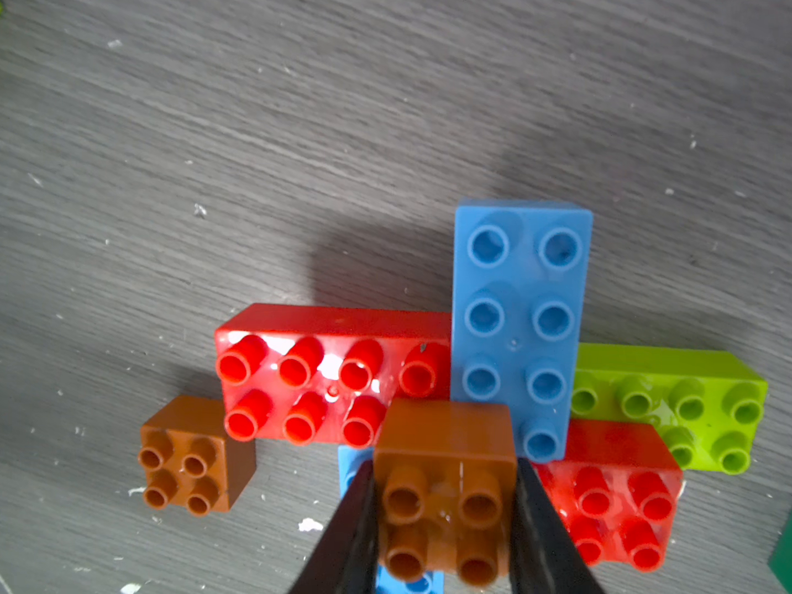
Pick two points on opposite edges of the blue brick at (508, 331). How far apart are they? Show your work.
True size: about 3.0 cm
Opposite edges: (451, 329), (579, 334)
Apparent size = sqrt((579 - 451)^2 + (334 - 329)^2) = 128 px
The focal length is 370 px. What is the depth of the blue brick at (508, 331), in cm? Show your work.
Distance from the camera = focal length * true size / apparent size = 370 * 3.0 / 128 = 8.7 cm
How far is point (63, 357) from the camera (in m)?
0.14
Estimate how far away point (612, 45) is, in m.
0.10
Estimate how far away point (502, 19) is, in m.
0.10
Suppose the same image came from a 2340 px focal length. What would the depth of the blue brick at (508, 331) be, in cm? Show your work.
Distance from the camera = focal length * true size / apparent size = 2340 * 3.0 / 128 = 54.8 cm
